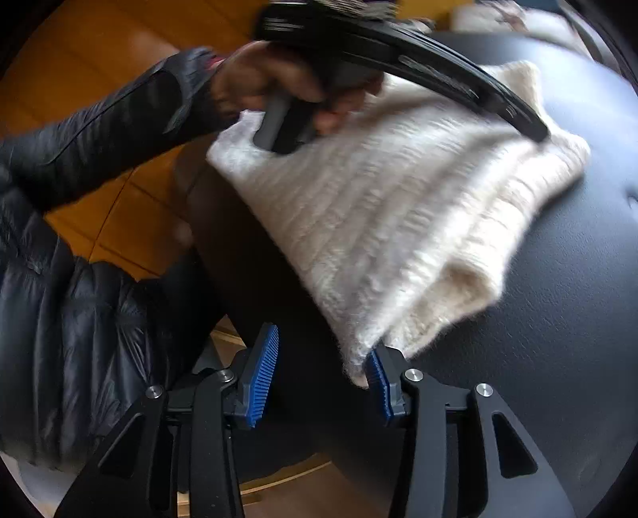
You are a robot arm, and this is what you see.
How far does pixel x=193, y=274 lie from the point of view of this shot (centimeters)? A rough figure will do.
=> 38 cm
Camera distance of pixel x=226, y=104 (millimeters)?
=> 139 mm
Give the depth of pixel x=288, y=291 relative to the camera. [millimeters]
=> 175 mm
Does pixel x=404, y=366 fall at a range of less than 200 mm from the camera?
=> Yes
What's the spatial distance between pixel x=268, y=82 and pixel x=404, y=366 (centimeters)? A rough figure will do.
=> 16 cm
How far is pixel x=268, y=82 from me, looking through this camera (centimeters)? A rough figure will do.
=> 12 cm
